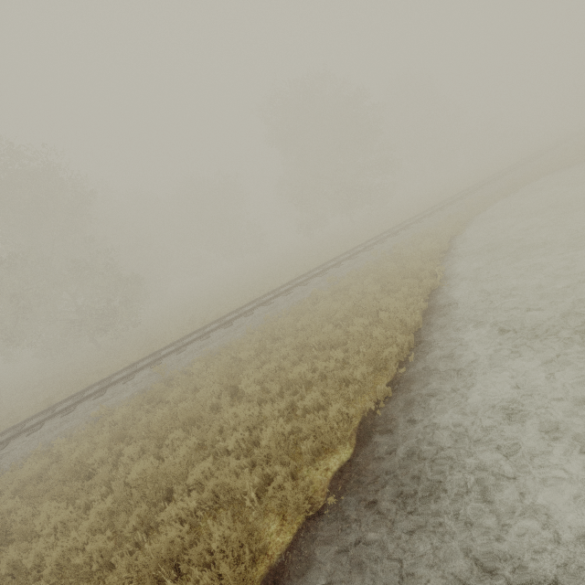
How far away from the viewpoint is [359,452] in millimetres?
5391

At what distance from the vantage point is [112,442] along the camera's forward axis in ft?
28.5

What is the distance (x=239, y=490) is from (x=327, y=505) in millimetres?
1606

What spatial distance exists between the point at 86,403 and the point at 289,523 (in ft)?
38.0

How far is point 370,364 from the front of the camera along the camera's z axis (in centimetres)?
720

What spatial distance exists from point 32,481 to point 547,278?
54.4 feet

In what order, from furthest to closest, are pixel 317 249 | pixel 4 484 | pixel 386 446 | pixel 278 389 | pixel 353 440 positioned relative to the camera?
pixel 317 249
pixel 4 484
pixel 278 389
pixel 353 440
pixel 386 446

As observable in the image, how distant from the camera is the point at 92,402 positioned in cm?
1213

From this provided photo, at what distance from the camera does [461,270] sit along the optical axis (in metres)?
11.5

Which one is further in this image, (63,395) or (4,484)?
(63,395)

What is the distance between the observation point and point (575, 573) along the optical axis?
10.2 ft

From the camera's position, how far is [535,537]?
11.5 ft

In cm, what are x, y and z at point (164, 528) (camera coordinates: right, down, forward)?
(-221, 410, 507)

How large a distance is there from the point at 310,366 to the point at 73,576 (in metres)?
6.16

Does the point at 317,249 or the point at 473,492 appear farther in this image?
the point at 317,249

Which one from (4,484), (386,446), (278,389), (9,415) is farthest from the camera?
(9,415)

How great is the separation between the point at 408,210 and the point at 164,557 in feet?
105

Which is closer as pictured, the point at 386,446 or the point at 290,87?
the point at 386,446

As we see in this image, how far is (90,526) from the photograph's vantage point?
5605mm

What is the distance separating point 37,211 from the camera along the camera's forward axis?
2167 cm

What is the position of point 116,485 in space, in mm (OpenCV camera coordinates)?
(-4112, 4518, 6836)

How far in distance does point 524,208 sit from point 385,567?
19.1 metres
